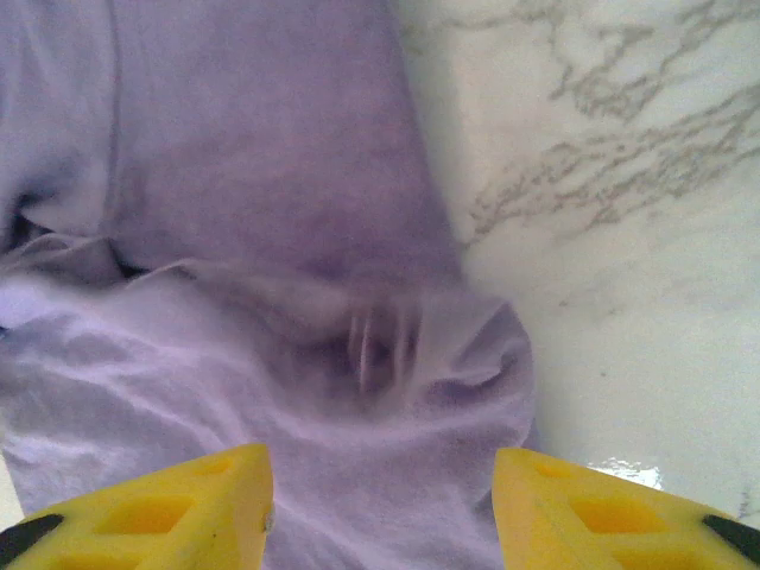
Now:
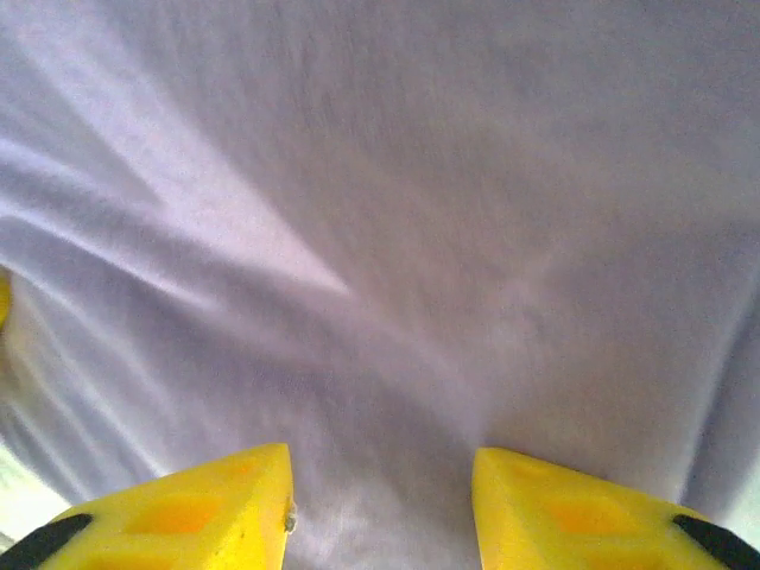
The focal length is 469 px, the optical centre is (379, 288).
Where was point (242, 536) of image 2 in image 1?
on the gripper
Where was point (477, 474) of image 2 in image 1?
on the gripper
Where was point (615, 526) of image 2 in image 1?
on the gripper
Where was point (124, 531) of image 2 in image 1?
on the gripper
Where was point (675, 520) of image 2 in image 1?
on the gripper
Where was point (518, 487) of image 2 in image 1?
on the gripper
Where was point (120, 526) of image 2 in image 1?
on the gripper
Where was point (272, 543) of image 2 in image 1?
on the gripper
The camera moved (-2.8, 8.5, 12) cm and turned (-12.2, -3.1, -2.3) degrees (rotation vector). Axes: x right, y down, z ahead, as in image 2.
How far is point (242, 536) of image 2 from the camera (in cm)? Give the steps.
Match in image 1: it moves with the camera, so can't triangulate
Estimated depth ≈ 6.5 cm
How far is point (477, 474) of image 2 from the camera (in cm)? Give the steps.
Match in image 1: it moves with the camera, so can't triangulate
Estimated depth ≈ 9.0 cm
